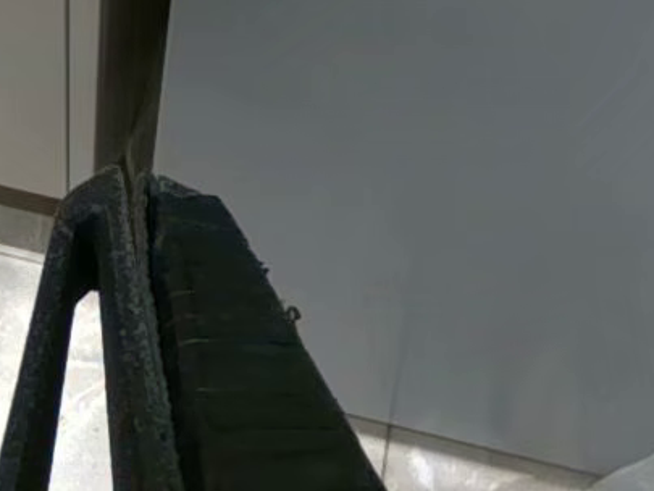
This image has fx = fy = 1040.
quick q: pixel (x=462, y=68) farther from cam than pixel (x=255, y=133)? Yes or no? No.
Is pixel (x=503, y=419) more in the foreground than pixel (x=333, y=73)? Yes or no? No.
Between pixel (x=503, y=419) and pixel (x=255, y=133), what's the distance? Approx. 35.1 cm.
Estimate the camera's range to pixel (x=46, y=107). Approx. 69.2 cm.
